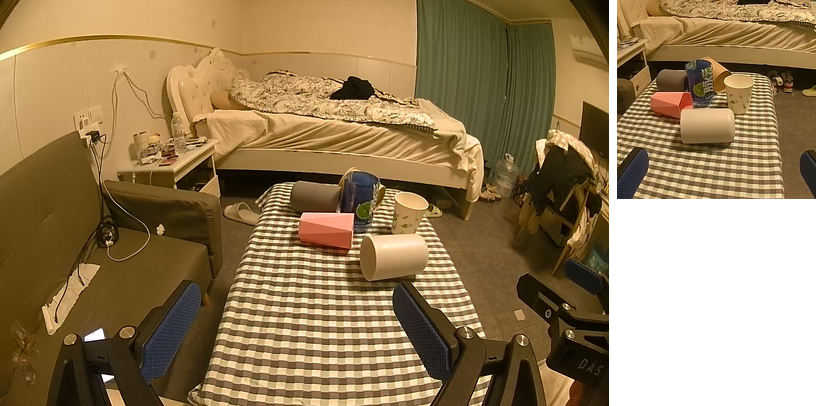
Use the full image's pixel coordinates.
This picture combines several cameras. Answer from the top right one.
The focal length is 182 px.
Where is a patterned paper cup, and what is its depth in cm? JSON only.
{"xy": [738, 94], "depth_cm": 41.2}
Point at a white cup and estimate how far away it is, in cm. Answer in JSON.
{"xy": [707, 126], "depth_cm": 33.5}
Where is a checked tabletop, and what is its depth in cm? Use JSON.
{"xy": [696, 194], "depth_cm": 27.0}
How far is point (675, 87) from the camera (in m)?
0.485
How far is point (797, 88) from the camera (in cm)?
152.8
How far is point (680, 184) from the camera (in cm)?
28.6
